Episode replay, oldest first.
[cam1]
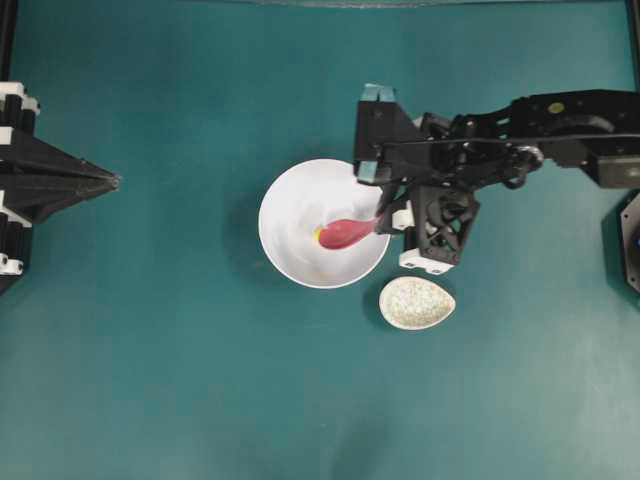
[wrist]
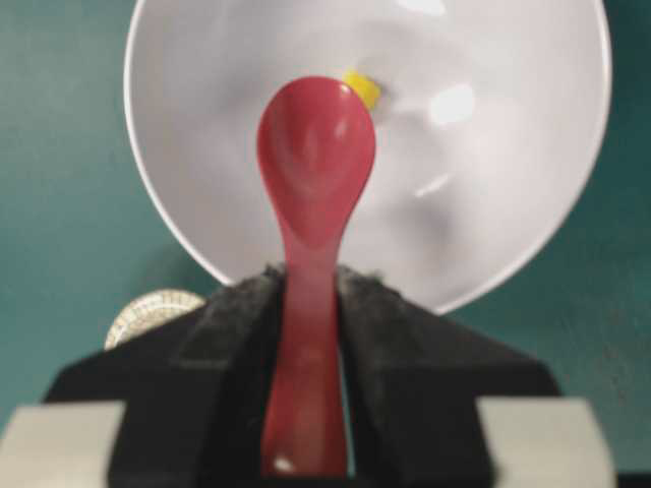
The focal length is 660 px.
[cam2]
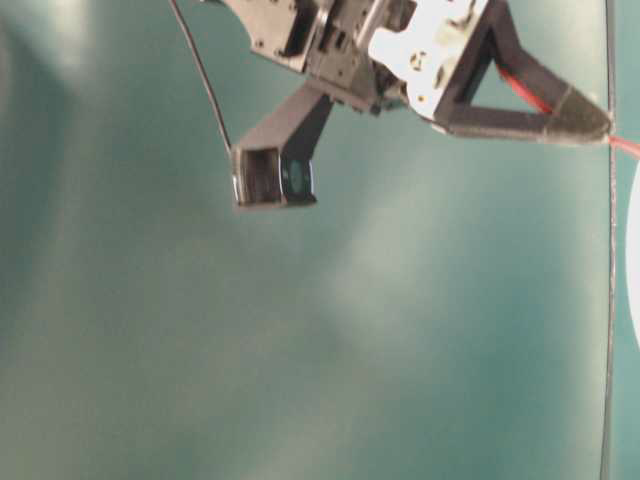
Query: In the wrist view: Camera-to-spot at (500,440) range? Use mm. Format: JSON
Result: {"answer_mm": 79}
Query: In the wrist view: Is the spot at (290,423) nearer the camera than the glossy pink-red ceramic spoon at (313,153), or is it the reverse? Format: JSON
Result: {"answer": "spot at (290,423)"}
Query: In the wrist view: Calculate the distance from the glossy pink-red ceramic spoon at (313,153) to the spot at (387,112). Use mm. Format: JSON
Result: {"answer_mm": 98}
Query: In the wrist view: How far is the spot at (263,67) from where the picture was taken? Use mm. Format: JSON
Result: {"answer_mm": 245}
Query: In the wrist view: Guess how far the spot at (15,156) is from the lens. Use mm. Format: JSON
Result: {"answer_mm": 289}
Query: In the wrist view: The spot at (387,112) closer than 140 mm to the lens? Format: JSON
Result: {"answer": false}
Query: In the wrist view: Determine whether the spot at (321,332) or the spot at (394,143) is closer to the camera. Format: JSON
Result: {"answer": "spot at (321,332)"}
